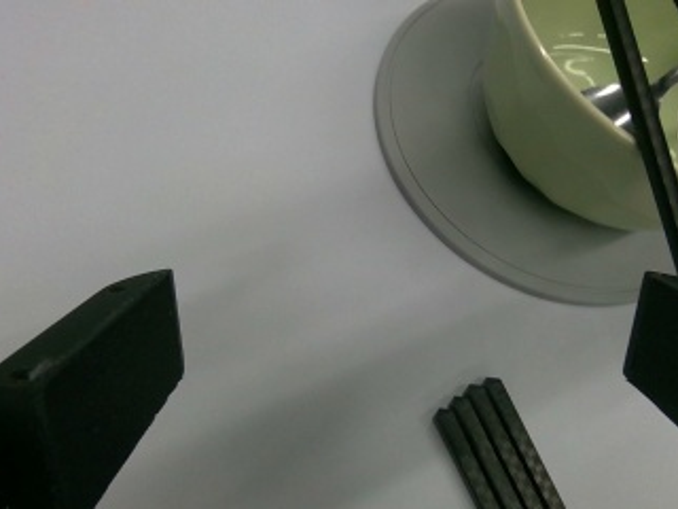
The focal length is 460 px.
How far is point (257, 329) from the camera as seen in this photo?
5.97 inches

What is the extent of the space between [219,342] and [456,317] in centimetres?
8.0

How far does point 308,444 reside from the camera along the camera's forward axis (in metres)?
0.141

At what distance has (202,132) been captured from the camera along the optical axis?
176 millimetres

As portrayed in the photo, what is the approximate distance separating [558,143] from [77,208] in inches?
6.12

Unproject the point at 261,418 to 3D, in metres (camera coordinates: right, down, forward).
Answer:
(-0.024, 0.050, 0.142)

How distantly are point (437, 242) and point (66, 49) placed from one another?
0.531 feet

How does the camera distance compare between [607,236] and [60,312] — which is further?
[607,236]

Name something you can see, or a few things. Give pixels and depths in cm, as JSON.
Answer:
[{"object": "grey saucer", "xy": [443, 158], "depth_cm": 17.7}, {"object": "pale green bowl", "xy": [590, 158], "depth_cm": 12.0}]

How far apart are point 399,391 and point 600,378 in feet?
0.238

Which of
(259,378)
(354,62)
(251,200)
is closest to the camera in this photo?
(259,378)

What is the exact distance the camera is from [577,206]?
0.491ft

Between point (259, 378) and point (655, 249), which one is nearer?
point (259, 378)

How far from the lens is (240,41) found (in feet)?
0.633

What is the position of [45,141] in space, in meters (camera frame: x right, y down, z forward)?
(-0.105, -0.041, 0.169)

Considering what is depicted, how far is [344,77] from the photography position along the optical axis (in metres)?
0.191

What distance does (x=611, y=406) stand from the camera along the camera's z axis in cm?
15.3

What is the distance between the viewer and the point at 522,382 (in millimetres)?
153
